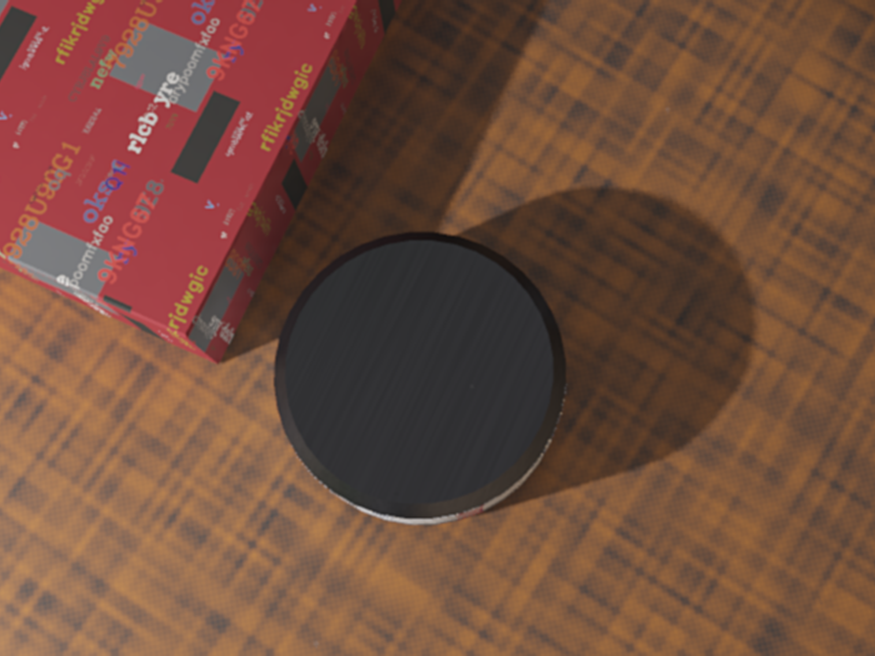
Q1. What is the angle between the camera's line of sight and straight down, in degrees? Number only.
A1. 13

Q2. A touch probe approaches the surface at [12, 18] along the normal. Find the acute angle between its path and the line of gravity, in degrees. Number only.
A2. 0

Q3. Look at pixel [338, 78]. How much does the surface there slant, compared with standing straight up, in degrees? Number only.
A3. 0

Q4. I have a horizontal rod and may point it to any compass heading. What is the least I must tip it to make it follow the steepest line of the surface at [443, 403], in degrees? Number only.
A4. 0

